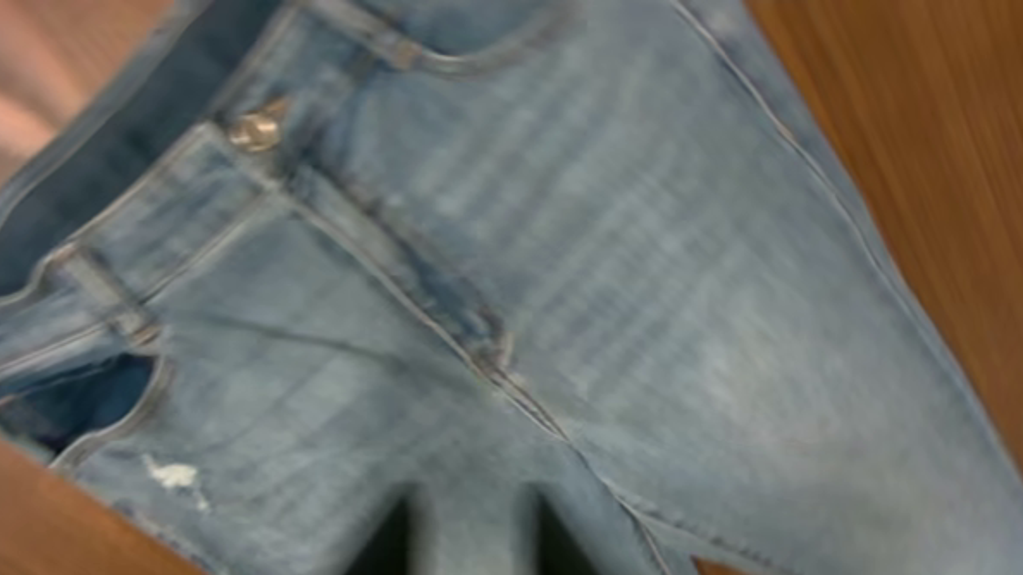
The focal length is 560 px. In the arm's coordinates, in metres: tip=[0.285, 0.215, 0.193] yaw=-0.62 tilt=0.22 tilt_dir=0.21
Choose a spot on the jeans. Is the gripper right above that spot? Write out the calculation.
Jeans: at (433, 255)
Where the gripper would land: (416, 263)
Error right in the picture ~ 0.009 m
Error up in the picture ~ 0.004 m
Picture right, in the arm's axes = (cos(yaw), sin(yaw)) = (cos(-0.62), sin(-0.62)) = (0.814, -0.581)
Picture up, in the arm's axes = (-sin(yaw), cos(yaw)) = (0.581, 0.814)
Move = error right * picture right + error up * picture up = 0.009 * (0.814, -0.581) + 0.004 * (0.581, 0.814) = (0.010, -0.002) m
Target = tip + move = (0.285, 0.215) + (0.010, -0.002) = (0.295, 0.213) m
Distance to move = sqrt(0.010**2 + (-0.002)**2) = 0.010 m
Lined up (within 0.02 m)? 0.010 < 0.02, so yes
